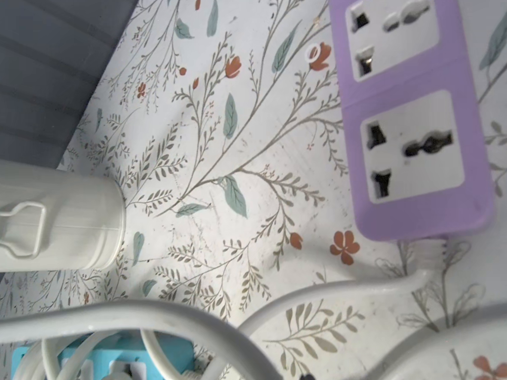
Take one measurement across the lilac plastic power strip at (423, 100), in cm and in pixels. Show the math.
Actual size ~ 4.9 cm
Opposite edges: (342, 110), (475, 94)
Size in pixels = sqrt((475 - 342)**2 + (110 - 94)**2) = 134 px
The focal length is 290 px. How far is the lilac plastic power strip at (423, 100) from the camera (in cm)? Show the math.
Depth = focal length * actual size / size in pixels = 290 * 4.9 / 134 = 10.6 cm
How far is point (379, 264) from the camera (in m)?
0.143
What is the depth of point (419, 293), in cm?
13.2
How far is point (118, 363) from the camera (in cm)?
20.1
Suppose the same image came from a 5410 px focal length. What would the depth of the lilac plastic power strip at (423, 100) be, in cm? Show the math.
Depth = focal length * actual size / size in pixels = 5410 * 4.9 / 134 = 197.8 cm
